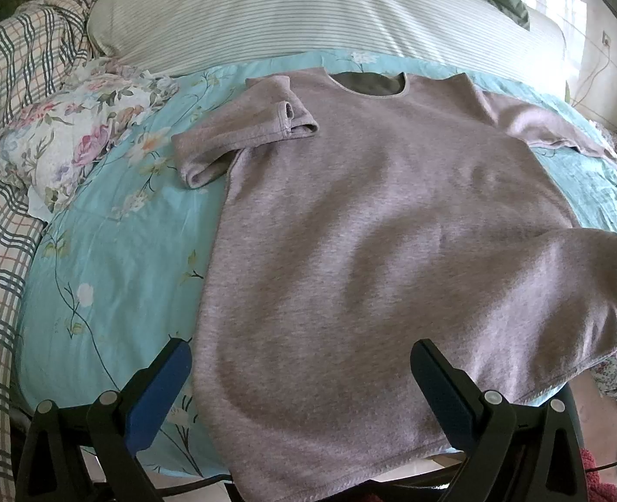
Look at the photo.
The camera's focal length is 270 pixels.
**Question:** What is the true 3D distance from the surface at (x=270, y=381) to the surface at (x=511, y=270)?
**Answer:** It comes to 22 cm.

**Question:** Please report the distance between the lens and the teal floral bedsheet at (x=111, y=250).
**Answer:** I'd say 24 cm.

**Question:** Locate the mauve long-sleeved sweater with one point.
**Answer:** (x=384, y=232)

